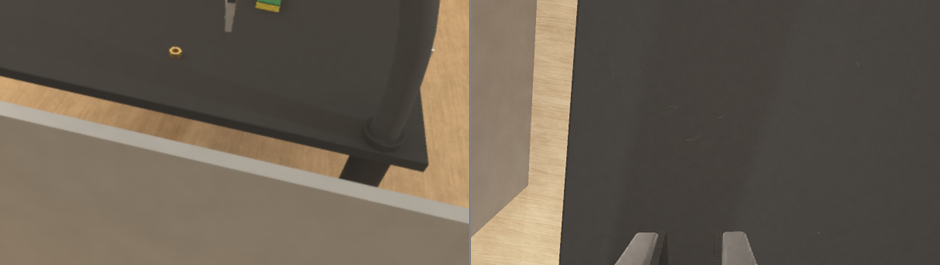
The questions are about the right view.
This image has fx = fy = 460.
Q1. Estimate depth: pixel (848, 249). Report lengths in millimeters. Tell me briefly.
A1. Pixel (848, 249) has a depth from the camera of 294mm.

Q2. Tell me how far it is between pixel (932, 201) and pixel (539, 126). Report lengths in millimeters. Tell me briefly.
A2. Measured in 3D, the distance from pixel (932, 201) to pixel (539, 126) is 965mm.

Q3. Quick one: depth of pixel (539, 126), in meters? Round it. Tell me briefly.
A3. Measured from the camera, pixel (539, 126) is 1.08m away.

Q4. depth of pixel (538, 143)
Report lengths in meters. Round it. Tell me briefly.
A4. Pixel (538, 143) appears at a camera distance of 1.10m.

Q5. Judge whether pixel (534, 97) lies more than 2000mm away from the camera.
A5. no

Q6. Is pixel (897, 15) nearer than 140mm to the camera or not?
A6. no

